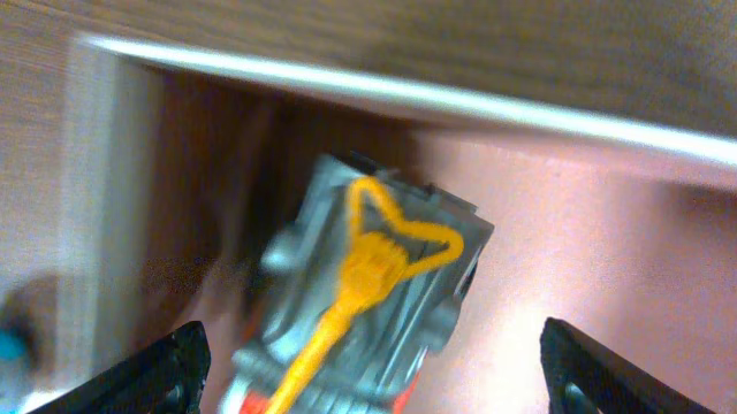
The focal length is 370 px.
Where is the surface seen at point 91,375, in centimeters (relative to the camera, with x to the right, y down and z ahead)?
(-13.9, 8.6, 18.8)

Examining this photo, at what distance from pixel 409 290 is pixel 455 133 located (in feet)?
0.262

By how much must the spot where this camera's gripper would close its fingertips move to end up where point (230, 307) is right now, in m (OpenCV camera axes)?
(-0.061, 0.012, 0.076)

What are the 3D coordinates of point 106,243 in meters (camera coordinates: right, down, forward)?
(-0.123, 0.018, 0.176)

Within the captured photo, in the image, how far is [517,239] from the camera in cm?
14.6

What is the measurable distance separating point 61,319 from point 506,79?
0.235 metres

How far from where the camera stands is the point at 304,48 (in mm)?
149

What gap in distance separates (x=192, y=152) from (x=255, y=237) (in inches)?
1.82

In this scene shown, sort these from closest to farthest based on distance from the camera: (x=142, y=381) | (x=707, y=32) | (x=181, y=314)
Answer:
(x=142, y=381)
(x=707, y=32)
(x=181, y=314)

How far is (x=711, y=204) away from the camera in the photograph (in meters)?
0.134

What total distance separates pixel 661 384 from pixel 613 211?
9.2 cm

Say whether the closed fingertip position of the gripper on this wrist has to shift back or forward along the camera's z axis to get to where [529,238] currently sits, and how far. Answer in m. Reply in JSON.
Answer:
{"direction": "forward", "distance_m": 0.050}

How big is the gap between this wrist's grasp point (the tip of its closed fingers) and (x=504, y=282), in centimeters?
7.8

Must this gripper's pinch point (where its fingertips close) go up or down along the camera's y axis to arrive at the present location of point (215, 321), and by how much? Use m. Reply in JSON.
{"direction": "down", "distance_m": 0.019}

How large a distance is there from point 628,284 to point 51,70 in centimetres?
26.1

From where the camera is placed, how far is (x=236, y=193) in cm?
16.2

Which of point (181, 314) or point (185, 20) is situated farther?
point (181, 314)

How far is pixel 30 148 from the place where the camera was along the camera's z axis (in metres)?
0.175

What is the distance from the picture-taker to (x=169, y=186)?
167 millimetres

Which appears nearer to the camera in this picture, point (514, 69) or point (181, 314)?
point (514, 69)

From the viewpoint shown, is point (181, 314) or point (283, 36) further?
point (181, 314)

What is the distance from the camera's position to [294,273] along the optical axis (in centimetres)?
8.4

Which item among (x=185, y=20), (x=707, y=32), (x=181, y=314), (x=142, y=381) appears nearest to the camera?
(x=142, y=381)

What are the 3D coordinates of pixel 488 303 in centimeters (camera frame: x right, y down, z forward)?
(5.0, 3.9, 15.0)

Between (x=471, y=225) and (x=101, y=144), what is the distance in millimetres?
171

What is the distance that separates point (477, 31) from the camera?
0.138 metres

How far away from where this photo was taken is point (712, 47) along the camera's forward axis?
0.419 feet
